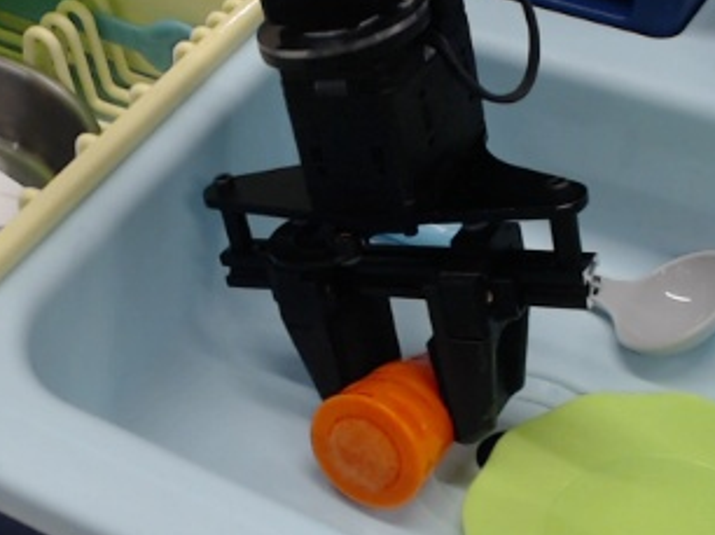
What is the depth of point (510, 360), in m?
0.364
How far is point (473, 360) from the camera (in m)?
0.339
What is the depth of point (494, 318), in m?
0.334
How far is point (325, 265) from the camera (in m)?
0.357
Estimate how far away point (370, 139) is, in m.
0.323
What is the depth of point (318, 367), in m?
0.368
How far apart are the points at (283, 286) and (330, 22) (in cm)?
7.3
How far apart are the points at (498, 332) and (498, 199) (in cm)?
3.3
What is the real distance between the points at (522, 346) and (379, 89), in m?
0.083
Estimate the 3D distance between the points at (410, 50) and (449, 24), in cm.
2.1
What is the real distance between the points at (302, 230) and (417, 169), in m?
0.042
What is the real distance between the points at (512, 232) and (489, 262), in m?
0.014
